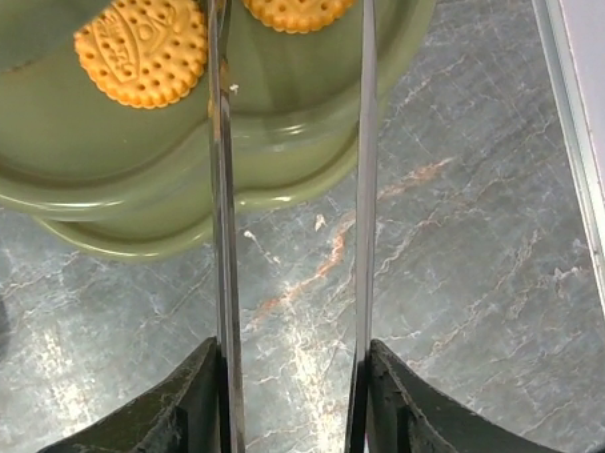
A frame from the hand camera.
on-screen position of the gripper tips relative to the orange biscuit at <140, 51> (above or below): Below.
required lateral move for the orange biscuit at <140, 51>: Left.
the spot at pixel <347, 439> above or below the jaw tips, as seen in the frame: Below.
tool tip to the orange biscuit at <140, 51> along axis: 105 millimeters.
